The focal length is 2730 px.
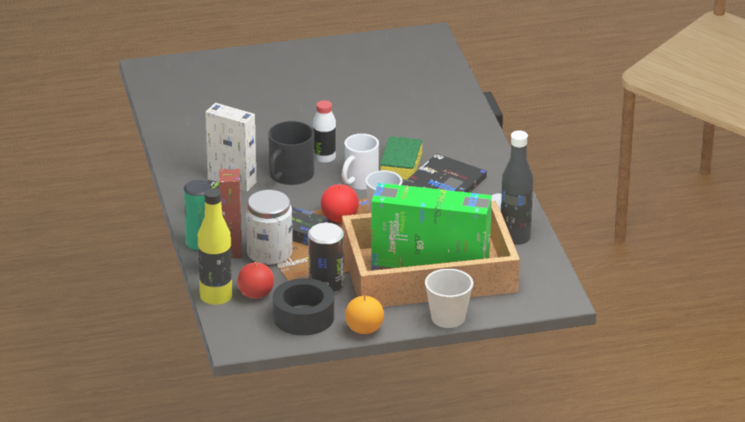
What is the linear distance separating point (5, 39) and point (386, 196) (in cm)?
254.3

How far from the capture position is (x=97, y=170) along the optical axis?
683.4cm

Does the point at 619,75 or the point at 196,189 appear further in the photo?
the point at 619,75

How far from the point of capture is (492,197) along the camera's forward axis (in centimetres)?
528.7

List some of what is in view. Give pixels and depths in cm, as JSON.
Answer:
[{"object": "box", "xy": [232, 207], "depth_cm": 514.0}, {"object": "can", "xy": [326, 255], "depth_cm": 505.2}]

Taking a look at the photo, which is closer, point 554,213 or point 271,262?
point 271,262

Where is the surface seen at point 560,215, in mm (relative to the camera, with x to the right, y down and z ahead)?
(459, 12, 6678)

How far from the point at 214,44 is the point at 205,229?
2399 mm

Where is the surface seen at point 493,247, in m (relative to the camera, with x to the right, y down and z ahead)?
(0.232, 0.070, 5.231)

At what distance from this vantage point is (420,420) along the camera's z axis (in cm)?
601.0

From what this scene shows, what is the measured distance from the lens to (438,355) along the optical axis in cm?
620.7

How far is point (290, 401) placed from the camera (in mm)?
6066

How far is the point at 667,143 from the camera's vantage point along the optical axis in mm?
6950

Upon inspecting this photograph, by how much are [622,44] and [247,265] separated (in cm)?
251.4

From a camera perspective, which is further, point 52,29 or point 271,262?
point 52,29

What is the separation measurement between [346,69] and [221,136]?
51.7 cm

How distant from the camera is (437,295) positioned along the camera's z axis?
497.5cm

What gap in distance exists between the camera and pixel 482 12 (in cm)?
749.8
